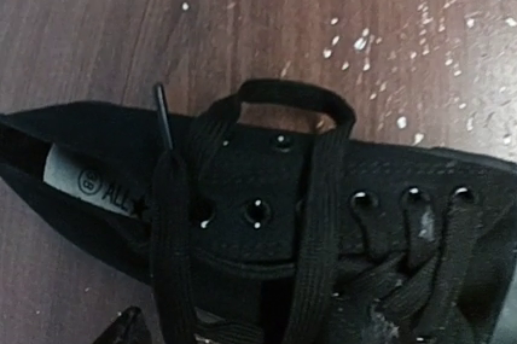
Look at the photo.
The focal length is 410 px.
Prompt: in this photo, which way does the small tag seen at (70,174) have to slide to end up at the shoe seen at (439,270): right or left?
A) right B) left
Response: A)

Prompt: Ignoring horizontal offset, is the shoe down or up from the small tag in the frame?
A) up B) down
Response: B)

